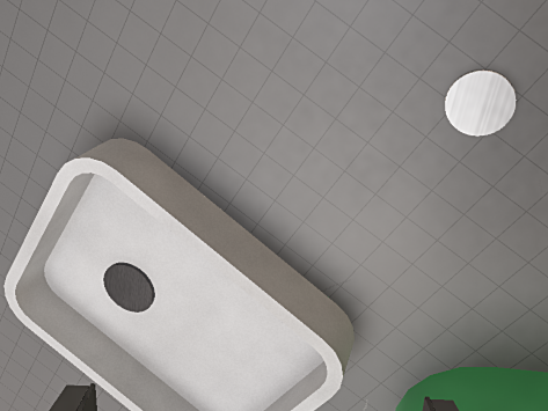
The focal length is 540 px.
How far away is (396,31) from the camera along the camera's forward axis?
16.5 cm

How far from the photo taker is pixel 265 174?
20.1cm

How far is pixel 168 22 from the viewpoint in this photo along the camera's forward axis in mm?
188

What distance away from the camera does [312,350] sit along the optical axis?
22.6 cm

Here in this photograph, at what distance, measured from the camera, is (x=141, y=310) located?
24.6cm

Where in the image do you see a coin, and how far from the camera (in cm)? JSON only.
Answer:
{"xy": [129, 287], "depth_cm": 24.2}

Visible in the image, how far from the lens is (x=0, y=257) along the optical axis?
270 mm

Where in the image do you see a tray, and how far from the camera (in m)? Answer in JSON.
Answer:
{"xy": [194, 310], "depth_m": 0.238}

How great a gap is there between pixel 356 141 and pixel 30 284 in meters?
0.167

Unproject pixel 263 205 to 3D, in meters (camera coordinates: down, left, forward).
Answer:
(0.000, 0.004, 0.207)

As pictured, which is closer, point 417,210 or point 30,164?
point 417,210

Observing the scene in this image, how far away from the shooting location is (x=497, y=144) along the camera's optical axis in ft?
0.556

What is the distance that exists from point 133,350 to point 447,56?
194 millimetres

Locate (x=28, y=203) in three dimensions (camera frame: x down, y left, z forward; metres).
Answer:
(-0.001, 0.113, 0.248)

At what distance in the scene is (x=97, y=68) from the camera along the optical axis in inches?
8.06

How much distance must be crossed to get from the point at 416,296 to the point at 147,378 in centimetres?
13.8

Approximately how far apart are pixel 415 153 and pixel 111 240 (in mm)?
135

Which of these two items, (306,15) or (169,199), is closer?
(306,15)
